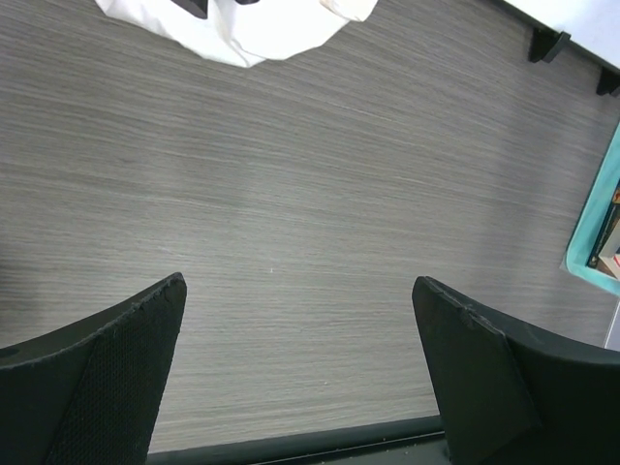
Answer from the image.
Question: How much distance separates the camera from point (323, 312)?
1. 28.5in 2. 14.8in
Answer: 2.

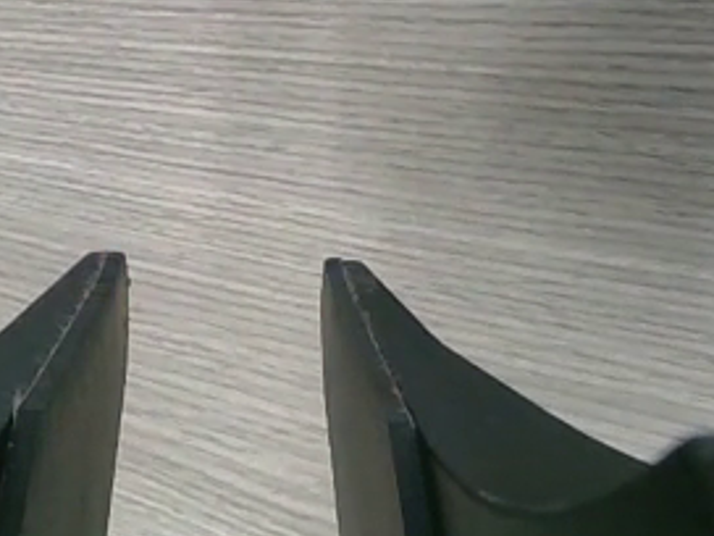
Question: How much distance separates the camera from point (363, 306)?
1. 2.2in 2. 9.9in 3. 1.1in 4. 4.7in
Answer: 4.

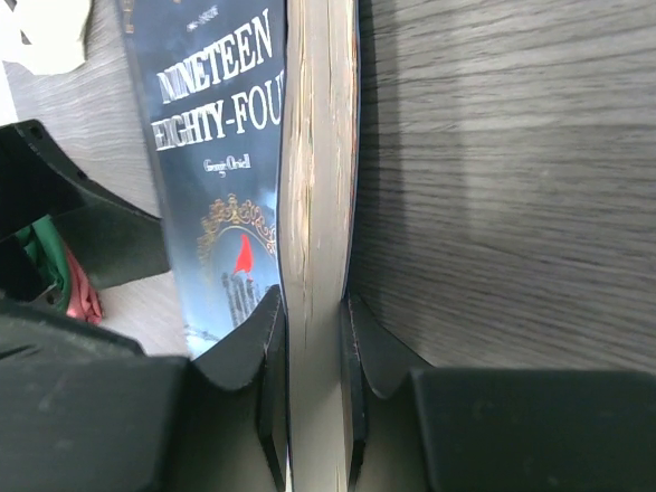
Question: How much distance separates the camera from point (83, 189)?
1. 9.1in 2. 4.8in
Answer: 1.

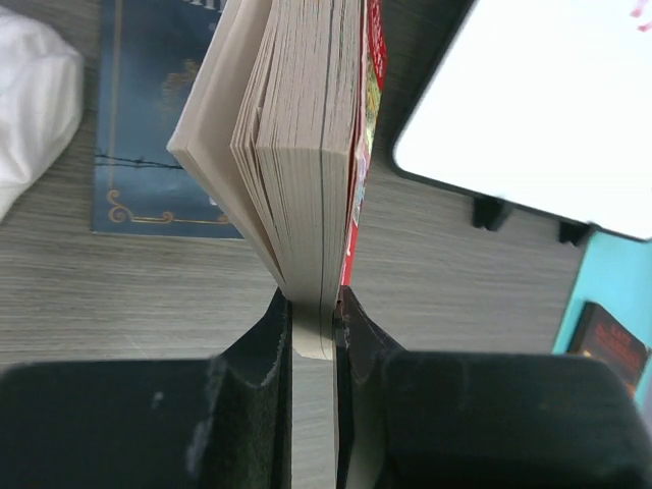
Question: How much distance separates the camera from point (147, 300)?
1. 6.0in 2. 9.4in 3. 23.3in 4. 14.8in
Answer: 2.

